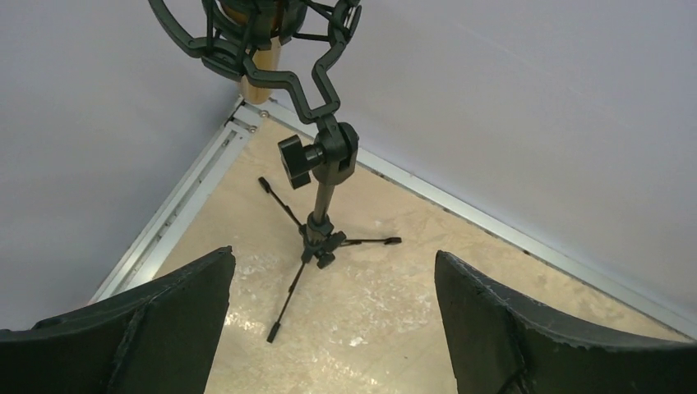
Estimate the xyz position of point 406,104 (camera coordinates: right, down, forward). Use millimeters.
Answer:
(59, -107, 395)

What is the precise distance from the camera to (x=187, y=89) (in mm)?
408

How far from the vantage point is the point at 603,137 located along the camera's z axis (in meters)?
0.307

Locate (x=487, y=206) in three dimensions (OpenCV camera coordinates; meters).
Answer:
(0.184, 0.009, 0.485)

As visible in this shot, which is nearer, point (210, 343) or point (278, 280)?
point (210, 343)

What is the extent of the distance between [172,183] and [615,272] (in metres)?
0.610

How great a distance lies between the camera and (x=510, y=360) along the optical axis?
0.079 meters

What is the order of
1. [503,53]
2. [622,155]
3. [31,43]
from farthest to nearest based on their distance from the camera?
[622,155] > [503,53] > [31,43]

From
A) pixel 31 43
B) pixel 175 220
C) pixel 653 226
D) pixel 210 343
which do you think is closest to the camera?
pixel 210 343

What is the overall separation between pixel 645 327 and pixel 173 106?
675 millimetres

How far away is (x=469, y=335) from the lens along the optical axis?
104 mm

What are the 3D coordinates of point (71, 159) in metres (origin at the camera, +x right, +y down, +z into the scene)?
(-0.249, -0.036, 0.307)

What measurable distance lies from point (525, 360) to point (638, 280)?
0.538m

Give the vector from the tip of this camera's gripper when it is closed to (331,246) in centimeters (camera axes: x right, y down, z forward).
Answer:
(-1.2, 1.7, 16.2)

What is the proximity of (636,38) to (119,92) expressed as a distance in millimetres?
411

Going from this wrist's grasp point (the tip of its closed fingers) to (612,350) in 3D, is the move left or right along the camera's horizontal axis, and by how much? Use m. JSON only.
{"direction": "right", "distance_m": 0.044}

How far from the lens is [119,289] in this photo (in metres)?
0.411

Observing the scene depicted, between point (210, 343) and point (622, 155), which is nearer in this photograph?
point (210, 343)

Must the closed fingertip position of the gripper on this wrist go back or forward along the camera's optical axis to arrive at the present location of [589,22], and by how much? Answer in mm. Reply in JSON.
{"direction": "forward", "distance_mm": 87}

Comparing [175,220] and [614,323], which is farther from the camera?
[614,323]

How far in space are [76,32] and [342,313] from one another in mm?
364

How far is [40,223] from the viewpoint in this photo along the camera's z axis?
0.310 metres

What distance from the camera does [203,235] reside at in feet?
1.417

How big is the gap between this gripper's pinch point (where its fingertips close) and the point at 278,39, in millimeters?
108

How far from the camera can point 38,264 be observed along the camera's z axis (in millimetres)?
328

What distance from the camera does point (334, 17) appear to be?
0.159 metres

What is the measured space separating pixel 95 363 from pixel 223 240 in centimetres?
38.3
